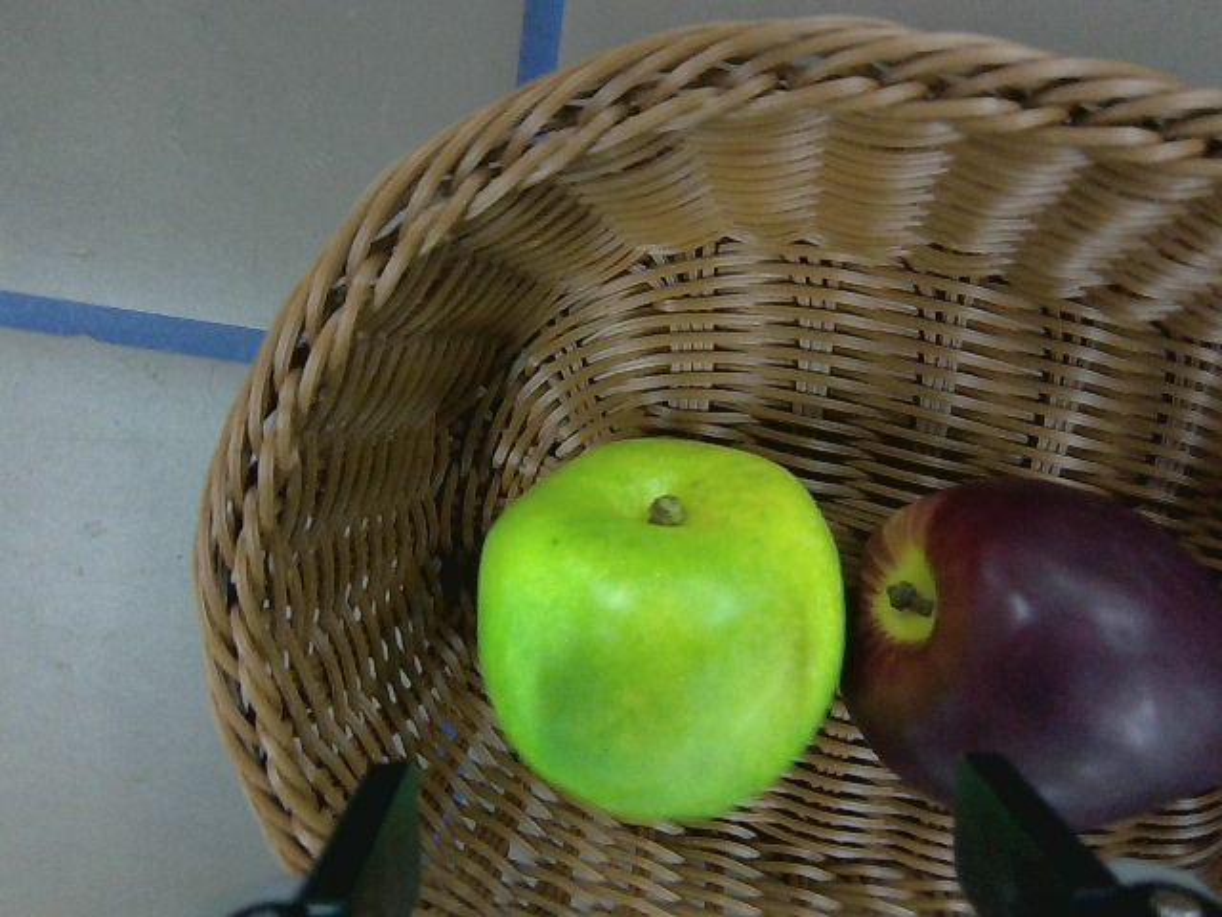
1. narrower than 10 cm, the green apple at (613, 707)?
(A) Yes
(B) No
A
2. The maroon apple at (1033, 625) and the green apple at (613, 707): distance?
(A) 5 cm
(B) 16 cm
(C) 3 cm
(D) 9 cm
D
